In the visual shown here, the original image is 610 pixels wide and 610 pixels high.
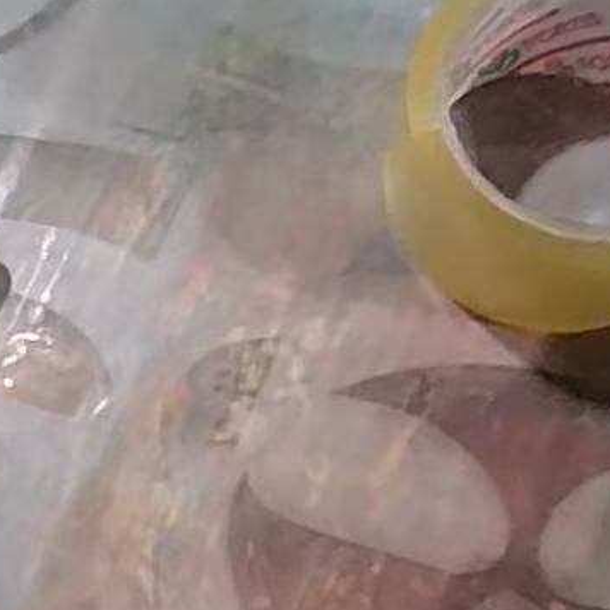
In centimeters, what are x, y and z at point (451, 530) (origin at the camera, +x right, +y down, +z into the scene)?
(4.1, 6.4, 30.3)

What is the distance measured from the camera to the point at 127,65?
13.73 inches

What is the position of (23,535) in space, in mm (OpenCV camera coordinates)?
(-81, 66, 297)

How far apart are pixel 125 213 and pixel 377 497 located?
0.116m

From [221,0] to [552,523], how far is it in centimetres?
19.4

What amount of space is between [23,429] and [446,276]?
134mm

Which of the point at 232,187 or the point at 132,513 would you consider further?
the point at 232,187

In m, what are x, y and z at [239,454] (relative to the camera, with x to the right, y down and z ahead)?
(-0.019, 0.043, 0.306)

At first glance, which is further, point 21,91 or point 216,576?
point 21,91

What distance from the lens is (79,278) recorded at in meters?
0.323

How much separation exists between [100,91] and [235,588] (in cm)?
16.3

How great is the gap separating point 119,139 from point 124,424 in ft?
0.301

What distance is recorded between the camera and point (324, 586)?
0.296 m

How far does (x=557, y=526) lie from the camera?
30.5 centimetres

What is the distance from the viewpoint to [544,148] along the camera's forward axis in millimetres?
341

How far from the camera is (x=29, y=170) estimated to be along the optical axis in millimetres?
333

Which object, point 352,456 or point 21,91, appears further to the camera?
point 21,91

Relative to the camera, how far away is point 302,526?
0.987ft

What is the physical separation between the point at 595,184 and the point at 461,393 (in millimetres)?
79

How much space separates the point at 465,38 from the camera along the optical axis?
311 millimetres

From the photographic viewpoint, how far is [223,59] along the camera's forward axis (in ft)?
1.146
